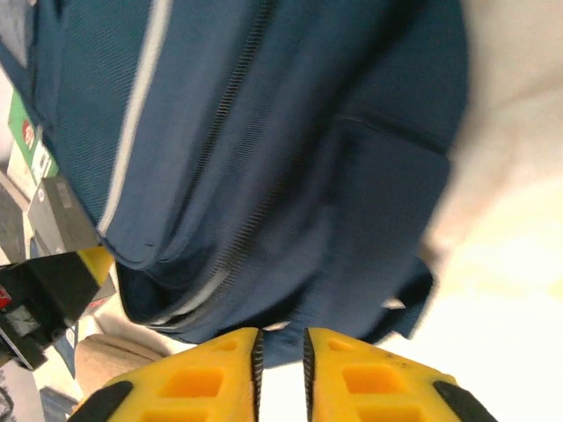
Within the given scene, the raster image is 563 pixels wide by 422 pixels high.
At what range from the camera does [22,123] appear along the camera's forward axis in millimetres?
441

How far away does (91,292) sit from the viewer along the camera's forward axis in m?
0.271

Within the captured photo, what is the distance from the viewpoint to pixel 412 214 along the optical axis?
0.114m

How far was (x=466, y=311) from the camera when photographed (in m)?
0.144

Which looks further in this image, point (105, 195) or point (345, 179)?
point (105, 195)

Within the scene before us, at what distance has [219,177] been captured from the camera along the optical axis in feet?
0.505

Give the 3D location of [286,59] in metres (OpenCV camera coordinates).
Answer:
(0.002, -0.052, 0.114)

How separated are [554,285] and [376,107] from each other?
9.3 cm

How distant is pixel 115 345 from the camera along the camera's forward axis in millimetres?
339

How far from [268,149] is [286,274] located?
0.161 feet

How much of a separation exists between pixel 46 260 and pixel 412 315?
0.829 ft

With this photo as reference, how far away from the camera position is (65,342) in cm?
48.8

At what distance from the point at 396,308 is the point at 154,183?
135 millimetres

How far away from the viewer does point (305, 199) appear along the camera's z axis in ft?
0.403

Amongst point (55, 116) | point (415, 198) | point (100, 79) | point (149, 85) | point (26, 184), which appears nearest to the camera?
point (415, 198)

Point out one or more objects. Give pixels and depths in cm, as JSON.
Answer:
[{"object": "blurred bag fabric", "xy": [289, 132], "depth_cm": 12.1}]

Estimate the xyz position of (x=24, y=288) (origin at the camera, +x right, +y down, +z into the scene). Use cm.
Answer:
(-17.6, 5.1, 23.4)

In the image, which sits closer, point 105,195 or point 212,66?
point 212,66
